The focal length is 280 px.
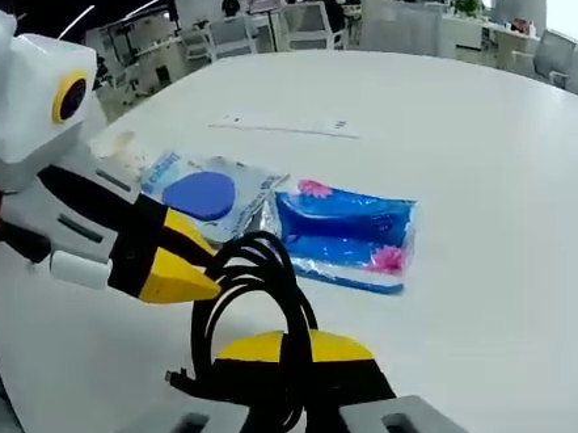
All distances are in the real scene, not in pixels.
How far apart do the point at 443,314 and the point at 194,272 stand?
0.604ft

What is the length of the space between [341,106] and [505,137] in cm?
30.0

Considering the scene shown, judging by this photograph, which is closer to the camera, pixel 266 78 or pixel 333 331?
pixel 333 331

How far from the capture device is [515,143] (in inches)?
12.66

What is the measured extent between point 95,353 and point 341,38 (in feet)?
9.245

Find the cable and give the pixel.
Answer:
(262, 261)

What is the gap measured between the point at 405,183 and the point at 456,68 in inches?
23.46

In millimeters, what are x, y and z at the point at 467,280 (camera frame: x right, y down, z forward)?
(153, 56, 199)

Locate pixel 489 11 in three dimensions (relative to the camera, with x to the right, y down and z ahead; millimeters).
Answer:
(2861, -2876, 2286)

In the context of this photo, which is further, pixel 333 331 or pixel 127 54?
pixel 127 54

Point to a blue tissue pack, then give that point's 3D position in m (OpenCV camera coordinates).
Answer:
(347, 234), at (0.053, 0.016, 0.244)

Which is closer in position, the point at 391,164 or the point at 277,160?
the point at 391,164

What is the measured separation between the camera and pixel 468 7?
1941 mm

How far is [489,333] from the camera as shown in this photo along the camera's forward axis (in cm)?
16.0

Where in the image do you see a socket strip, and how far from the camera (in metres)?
(282, 126), 0.442 metres

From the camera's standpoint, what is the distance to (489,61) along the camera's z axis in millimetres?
3229

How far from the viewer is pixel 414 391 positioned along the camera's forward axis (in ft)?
0.486

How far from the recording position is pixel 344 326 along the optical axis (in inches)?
7.73

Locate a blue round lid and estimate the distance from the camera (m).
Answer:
(203, 192), 0.326 m

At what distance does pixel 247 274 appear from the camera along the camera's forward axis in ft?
0.531

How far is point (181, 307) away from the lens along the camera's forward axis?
0.229 metres

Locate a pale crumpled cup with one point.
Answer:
(125, 146)
